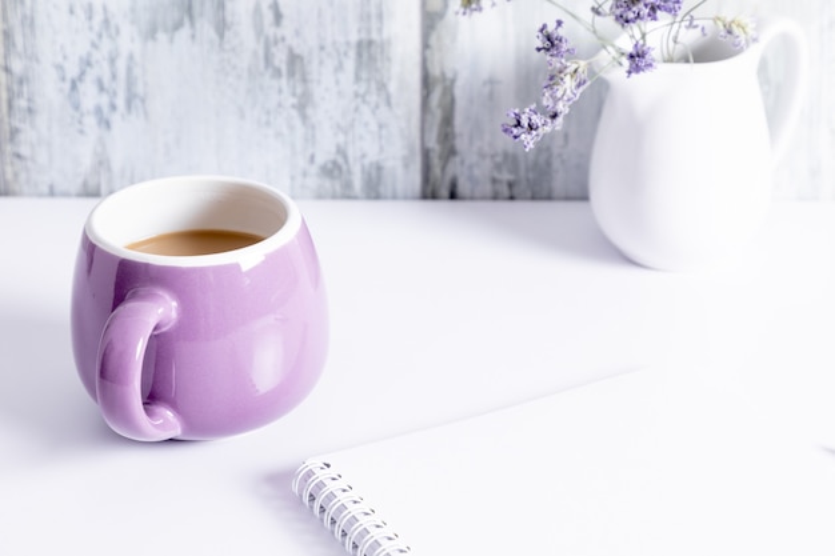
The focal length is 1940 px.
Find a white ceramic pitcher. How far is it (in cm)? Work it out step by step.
Position in the image: (692, 151)
Endpoints: (626, 255), (780, 20)
Size in pixels = √((780 − 626)² + (255 − 20)²) = 281 px
Real size ≈ 14.0 cm
Depth = focal length × real size ÷ size in pixels = 1940 × 14.0 ÷ 281 = 96.7 cm
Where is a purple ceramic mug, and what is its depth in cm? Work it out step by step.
Position in the image: (196, 310)
Endpoints: (167, 438), (228, 179)
Size in pixels = √((228 − 167)² + (438 − 179)²) = 266 px
Real size ≈ 11.1 cm
Depth = focal length × real size ÷ size in pixels = 1940 × 11.1 ÷ 266 = 81.0 cm
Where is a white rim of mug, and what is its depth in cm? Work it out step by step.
Position in the image: (196, 260)
Endpoints: (84, 226), (300, 223)
Size in pixels = √((300 − 84)² + (226 − 223)²) = 216 px
Real size ≈ 9.1 cm
Depth = focal length × real size ÷ size in pixels = 1940 × 9.1 ÷ 216 = 81.7 cm
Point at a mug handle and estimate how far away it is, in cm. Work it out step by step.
Position in the image: (130, 367)
Endpoints: (132, 438), (135, 290)
Size in pixels = √((135 − 132)² + (438 − 290)²) = 148 px
Real size ≈ 6.0 cm
Depth = focal length × real size ÷ size in pixels = 1940 × 6.0 ÷ 148 = 78.6 cm
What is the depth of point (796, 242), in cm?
103.1
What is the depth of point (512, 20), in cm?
104.7
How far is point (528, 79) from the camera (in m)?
1.06
